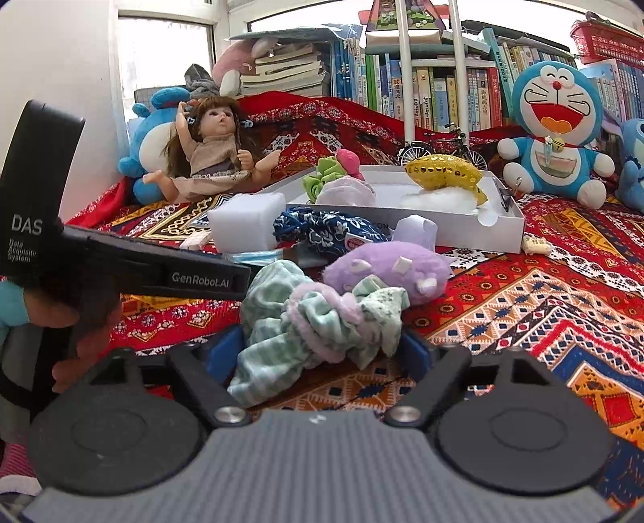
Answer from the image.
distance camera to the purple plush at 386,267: 16 centimeters
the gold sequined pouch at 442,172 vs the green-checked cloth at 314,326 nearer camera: the green-checked cloth
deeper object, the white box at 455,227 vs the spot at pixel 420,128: the spot at pixel 420,128
